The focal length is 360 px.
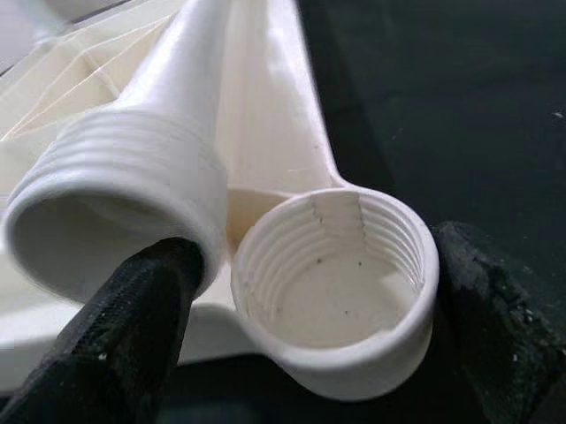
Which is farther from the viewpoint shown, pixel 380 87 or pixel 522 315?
pixel 380 87

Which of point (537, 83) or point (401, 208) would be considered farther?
point (537, 83)

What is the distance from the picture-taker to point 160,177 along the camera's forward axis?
0.078 meters

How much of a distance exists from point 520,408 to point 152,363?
68mm

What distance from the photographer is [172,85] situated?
4.71 inches

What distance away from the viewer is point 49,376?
2.16 inches

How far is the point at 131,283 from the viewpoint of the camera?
0.068 metres

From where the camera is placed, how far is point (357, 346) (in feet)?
0.244

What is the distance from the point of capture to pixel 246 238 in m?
0.099

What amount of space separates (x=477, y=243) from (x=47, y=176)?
9.0cm

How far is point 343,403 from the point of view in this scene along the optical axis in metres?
0.125

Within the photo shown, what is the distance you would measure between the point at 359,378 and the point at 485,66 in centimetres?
21.6

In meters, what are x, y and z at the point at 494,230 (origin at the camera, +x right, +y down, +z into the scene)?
(0.083, 0.008, 0.141)

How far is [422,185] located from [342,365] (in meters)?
0.117

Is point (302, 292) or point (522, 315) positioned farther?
point (302, 292)

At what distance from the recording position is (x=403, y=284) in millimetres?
109

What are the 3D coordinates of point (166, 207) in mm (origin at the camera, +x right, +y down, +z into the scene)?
(-26, 0, 78)

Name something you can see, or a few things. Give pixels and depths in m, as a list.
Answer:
- corner socket (340, 283): 0.123 m
